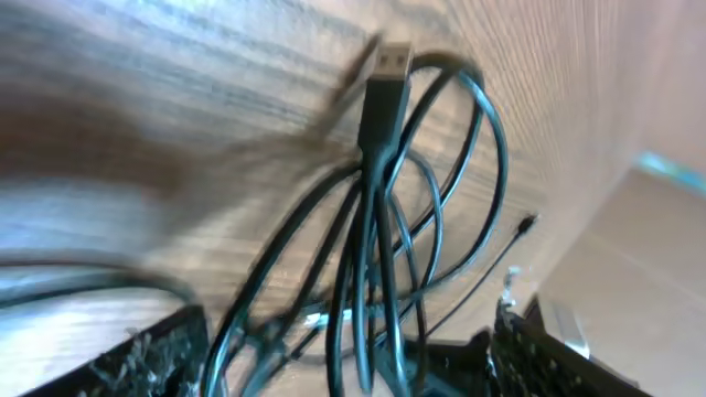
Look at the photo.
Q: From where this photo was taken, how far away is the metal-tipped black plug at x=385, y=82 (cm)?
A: 11.6 centimetres.
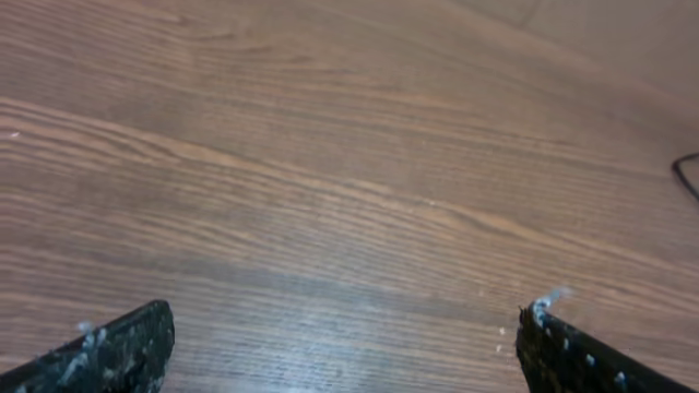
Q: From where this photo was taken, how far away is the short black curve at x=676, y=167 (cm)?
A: 40.8 centimetres.
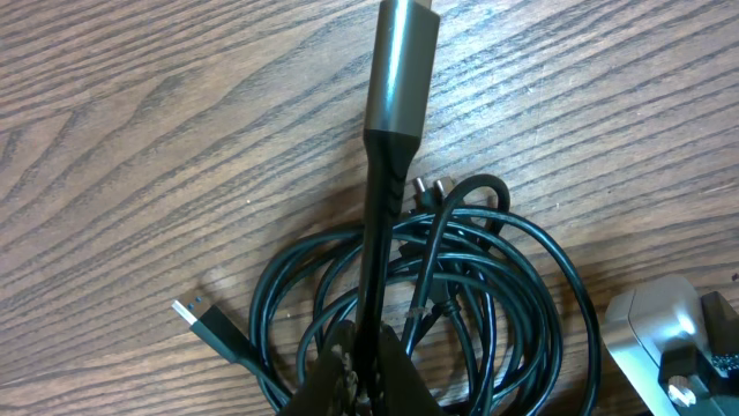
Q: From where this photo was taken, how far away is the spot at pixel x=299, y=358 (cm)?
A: 17.2 centimetres.
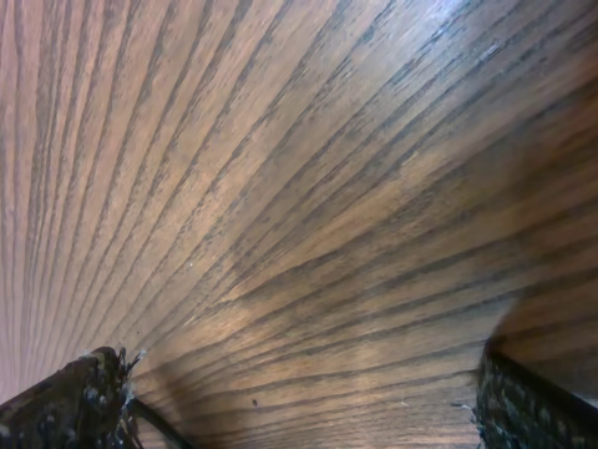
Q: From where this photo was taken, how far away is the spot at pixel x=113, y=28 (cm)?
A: 11.5 centimetres.
